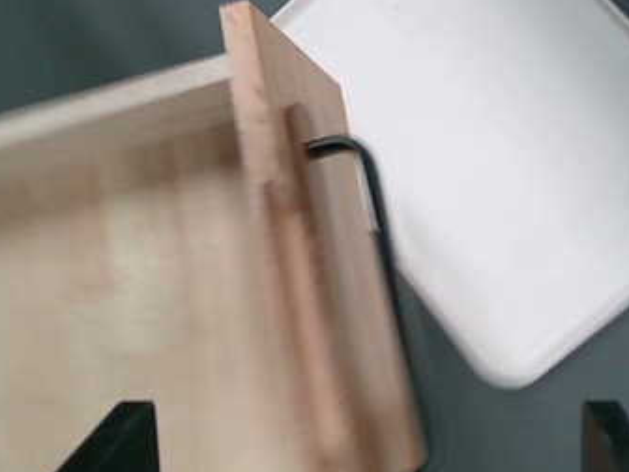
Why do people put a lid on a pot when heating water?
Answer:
To make it boil faster
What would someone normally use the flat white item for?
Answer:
Probably carrying or holding things
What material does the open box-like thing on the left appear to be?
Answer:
It looks like it is made of light-coloured wood.
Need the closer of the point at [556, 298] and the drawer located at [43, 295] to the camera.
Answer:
The drawer located at [43, 295], by the look of it.
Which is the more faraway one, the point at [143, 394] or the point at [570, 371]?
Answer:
It's the point at [570, 371].
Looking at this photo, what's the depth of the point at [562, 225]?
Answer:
56.3 cm.
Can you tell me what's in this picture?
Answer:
A slightly blurry view from above shows an open wooden box or drawer with a dark handle on its side, next to a white tray on a dark grey surface, with black gripper tips at the bottom edge.
